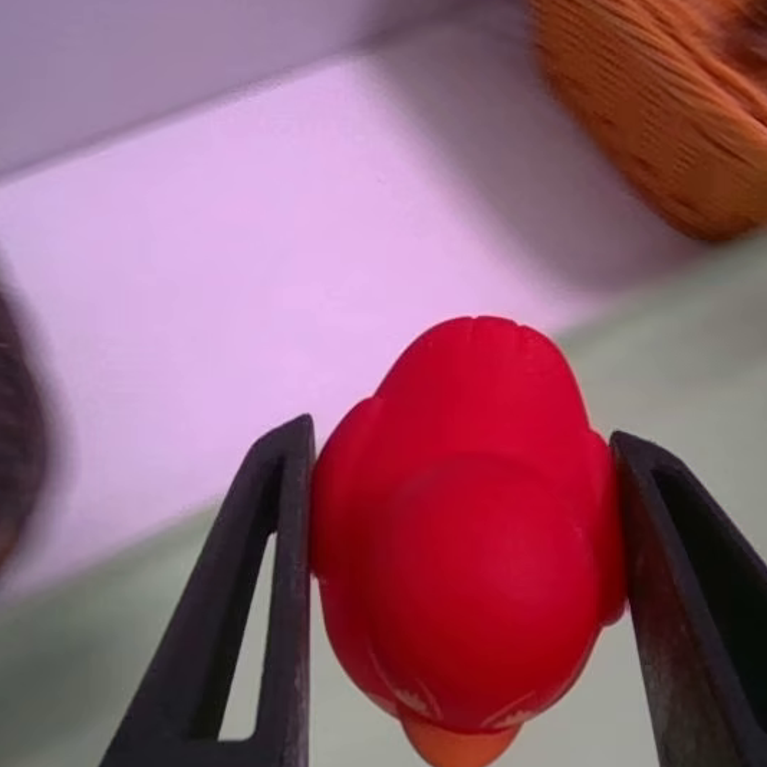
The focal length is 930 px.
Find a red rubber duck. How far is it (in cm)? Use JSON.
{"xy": [466, 529], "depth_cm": 8.1}
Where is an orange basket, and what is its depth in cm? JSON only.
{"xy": [740, 138], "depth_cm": 27.7}
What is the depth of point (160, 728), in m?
0.069
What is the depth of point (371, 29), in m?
0.385
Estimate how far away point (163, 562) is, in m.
0.287
